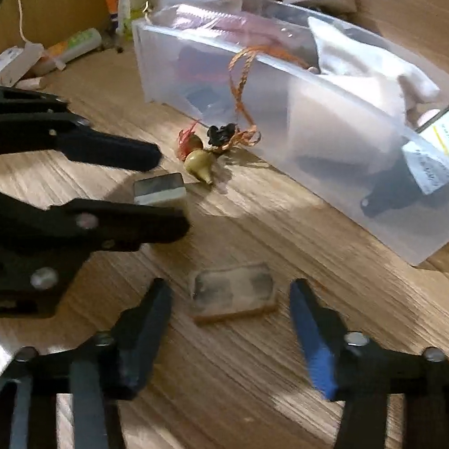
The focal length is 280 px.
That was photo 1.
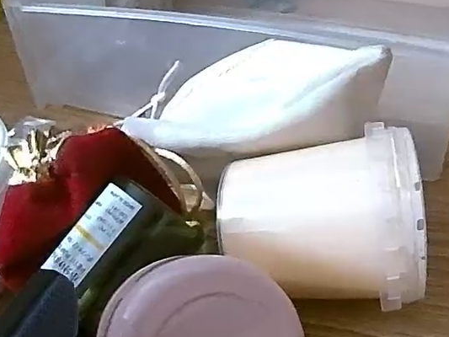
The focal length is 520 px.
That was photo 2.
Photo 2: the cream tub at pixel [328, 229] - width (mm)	67
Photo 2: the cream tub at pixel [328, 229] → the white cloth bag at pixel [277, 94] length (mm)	57
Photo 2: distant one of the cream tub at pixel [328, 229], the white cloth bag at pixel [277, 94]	white cloth bag
